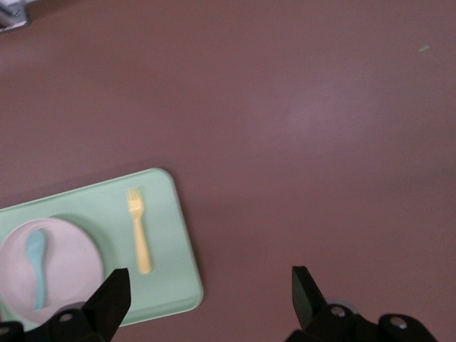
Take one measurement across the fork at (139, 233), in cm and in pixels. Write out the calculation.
Real size ~ 15.5 cm
Endpoints: (133, 189), (146, 273)
Apparent size = sqrt((146 - 133)**2 + (273 - 189)**2) = 85 px
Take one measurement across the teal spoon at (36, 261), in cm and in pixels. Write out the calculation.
Real size ~ 15.4 cm
Endpoints: (36, 229), (36, 310)
Apparent size = 310 - 229 = 81 px
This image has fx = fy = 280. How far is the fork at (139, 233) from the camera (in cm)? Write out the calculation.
Distance from the camera = focal length * real size / apparent size = 280 * 15.5 / 85 = 51.1 cm
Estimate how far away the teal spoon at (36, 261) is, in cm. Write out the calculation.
Distance from the camera = focal length * real size / apparent size = 280 * 15.4 / 81 = 53.2 cm
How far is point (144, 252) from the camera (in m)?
0.499
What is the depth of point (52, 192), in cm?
50.7
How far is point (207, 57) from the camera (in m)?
0.481
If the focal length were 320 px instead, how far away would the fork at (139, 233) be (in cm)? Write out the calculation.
Distance from the camera = focal length * real size / apparent size = 320 * 15.5 / 85 = 58.4 cm
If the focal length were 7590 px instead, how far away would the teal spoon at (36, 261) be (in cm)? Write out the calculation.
Distance from the camera = focal length * real size / apparent size = 7590 * 15.4 / 81 = 1443.0 cm
